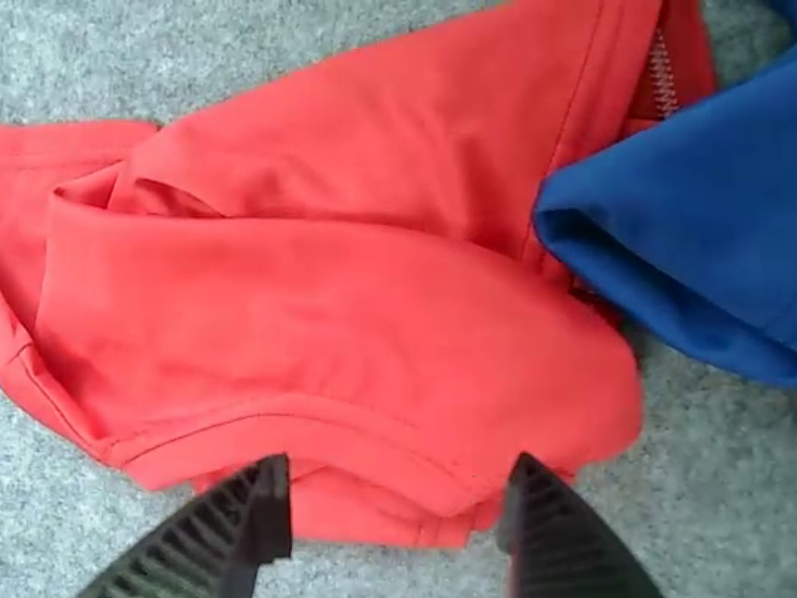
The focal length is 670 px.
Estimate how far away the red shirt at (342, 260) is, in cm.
23.6
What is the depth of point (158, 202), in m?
0.226
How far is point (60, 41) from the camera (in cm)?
26.0
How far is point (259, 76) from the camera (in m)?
0.245
